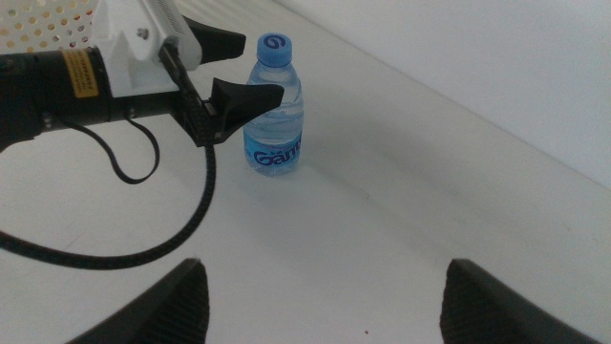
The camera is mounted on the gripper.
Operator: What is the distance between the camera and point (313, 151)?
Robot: 535 millimeters
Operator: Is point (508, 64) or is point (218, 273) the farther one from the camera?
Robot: point (508, 64)
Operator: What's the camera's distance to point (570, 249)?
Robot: 476 millimeters
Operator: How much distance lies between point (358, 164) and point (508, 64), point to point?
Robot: 221 millimeters
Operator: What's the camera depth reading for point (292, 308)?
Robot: 413 millimeters
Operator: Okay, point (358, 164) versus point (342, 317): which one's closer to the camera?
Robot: point (342, 317)
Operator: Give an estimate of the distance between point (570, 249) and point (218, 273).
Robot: 381 millimeters
